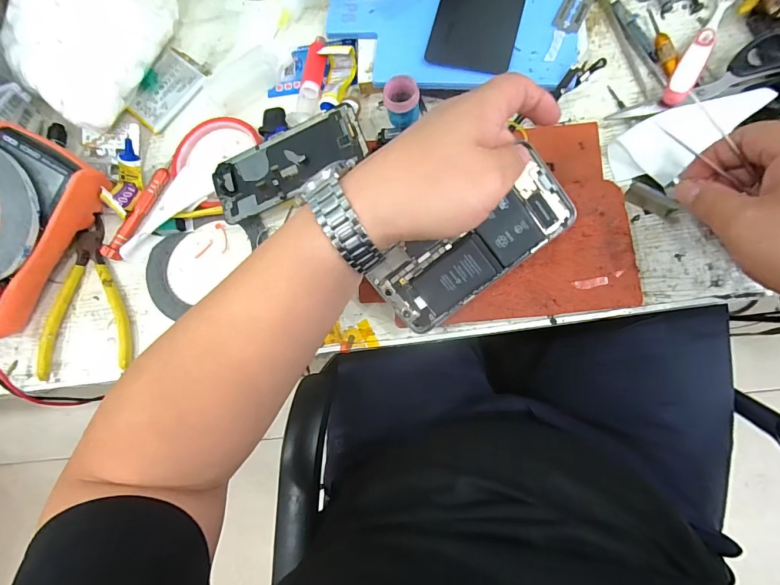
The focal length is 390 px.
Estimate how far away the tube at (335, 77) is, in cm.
36.1
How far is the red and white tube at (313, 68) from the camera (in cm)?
37.2
